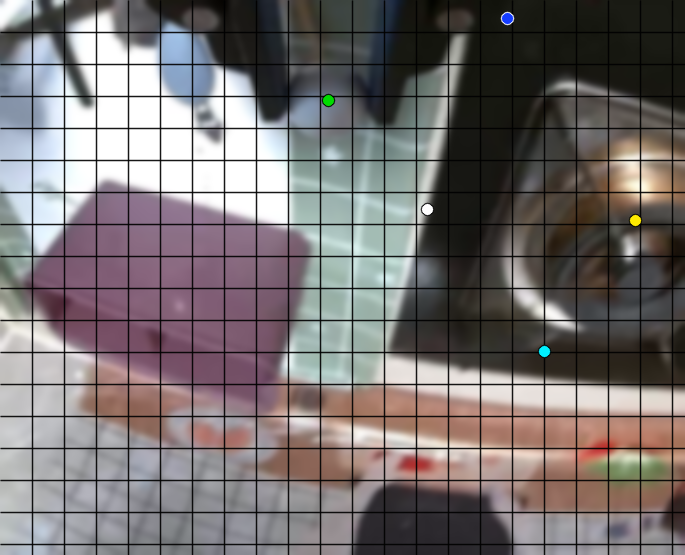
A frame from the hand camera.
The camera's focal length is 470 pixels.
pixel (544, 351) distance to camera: 38.2 cm
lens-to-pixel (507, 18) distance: 18.6 cm
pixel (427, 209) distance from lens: 28.9 cm
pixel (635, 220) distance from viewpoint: 22.4 cm
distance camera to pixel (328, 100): 10.6 cm
